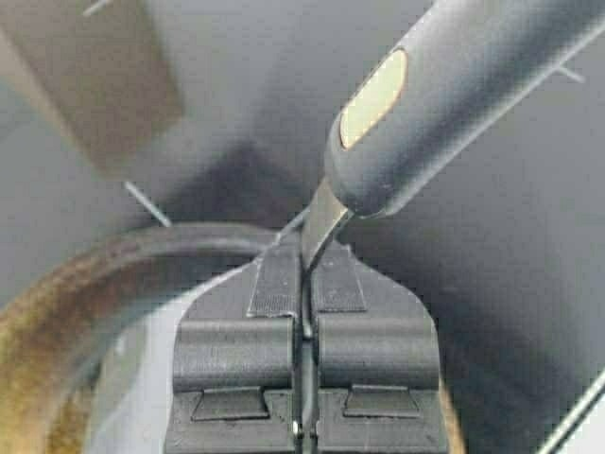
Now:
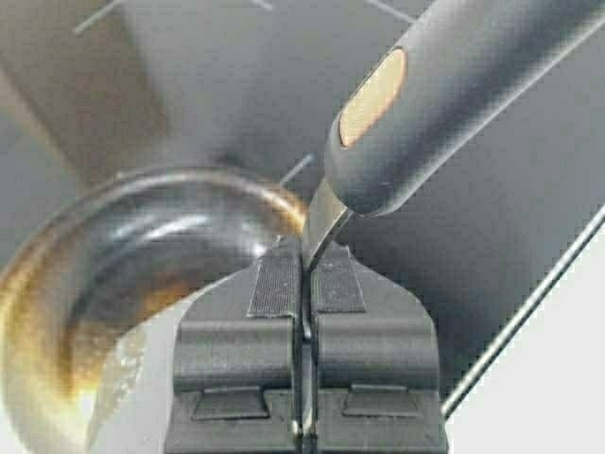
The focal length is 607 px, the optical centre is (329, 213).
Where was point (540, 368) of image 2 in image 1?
out of view
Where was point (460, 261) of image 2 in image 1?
[529, 321]
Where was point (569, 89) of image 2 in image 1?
out of view
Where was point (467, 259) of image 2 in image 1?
[538, 319]
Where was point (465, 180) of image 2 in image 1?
[536, 218]
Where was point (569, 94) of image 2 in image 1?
out of view
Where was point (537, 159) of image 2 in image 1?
out of view
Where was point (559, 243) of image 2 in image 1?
out of view
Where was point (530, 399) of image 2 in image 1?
out of view
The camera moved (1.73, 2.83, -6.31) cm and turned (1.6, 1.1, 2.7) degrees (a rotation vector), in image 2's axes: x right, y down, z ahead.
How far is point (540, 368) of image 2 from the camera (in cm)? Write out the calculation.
In image 1: out of view, so can't triangulate
Estimated depth ≈ 32.6 cm
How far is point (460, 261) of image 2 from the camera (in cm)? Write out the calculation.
In image 1: (529, 321)
Lens distortion: small
Without the rotation = (529, 321) rotated by (-1.6, -1.1, -2.7) degrees = (522, 329)
Shift in y = 329 - 261 = 68 px
Pixels from centre = 329 - 213 = 116 px
Depth = (focal length × move down - pixels from centre × move ahead) / shift = (607 × 2.83 - 116 × (-6.31)) / 68 = (1717.81 - (-731.96)) / 68 = 2449.77 / 68 = 36.0 cm
